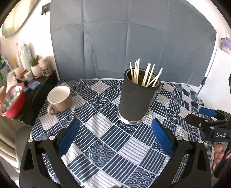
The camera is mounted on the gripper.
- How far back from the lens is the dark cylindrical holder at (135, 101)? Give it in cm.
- From the viewpoint of this photo, the dark cylindrical holder at (135, 101) is 23.9 cm away.
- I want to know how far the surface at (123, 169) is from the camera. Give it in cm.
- The surface at (123, 169) sits 18.4 cm from the camera.
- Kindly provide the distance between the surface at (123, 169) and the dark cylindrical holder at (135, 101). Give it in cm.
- The segment joining the surface at (123, 169) and the dark cylindrical holder at (135, 101) has a length of 20.5 cm.
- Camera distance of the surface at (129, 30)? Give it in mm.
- In camera coordinates, the surface at (129, 30) has a depth of 325 mm.
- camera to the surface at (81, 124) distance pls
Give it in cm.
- The surface at (81, 124) appears at a camera distance of 28.8 cm.
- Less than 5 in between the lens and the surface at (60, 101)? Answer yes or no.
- no
